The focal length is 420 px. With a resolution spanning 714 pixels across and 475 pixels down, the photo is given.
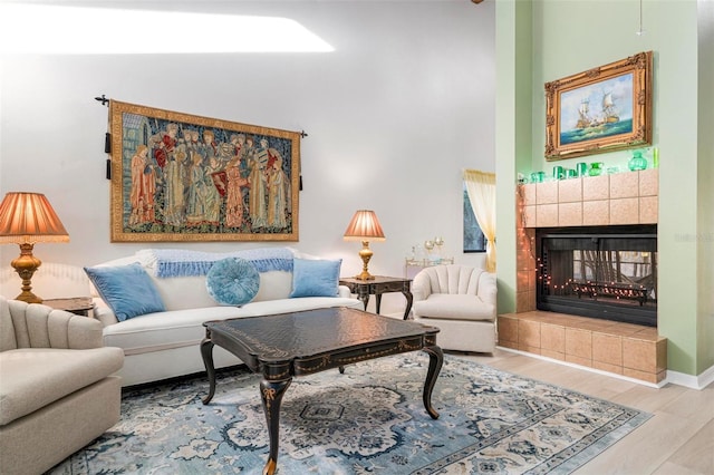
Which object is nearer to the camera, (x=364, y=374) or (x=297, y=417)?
(x=297, y=417)

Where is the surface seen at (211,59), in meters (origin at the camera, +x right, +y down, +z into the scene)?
(-1.35, -1.65, 3.88)

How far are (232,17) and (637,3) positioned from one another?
3.47 meters

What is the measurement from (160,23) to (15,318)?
8.83 ft

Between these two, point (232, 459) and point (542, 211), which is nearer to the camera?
point (232, 459)

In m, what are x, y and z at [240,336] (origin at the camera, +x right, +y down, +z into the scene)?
(-0.61, 0.52, 2.19)

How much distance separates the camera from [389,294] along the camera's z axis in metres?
5.18

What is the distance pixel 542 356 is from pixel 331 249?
234cm

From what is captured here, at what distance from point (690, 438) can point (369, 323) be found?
172 cm

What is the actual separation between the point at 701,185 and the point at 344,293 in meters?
2.87

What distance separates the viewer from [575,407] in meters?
2.48

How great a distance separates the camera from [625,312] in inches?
136

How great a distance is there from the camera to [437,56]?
5.52m

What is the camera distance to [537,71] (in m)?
4.00

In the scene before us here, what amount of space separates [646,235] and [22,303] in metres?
4.19

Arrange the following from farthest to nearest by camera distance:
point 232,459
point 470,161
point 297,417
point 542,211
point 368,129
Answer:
1. point 470,161
2. point 368,129
3. point 542,211
4. point 297,417
5. point 232,459

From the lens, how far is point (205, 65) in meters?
3.86

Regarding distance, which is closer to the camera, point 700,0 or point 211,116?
point 700,0

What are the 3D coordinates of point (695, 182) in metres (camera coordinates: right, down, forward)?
(2.29, -0.37, 2.83)

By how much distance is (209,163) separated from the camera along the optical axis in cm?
383

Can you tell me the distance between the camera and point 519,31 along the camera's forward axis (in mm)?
3912

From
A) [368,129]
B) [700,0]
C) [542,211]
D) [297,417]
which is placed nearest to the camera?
[297,417]

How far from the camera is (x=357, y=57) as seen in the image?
4.82m
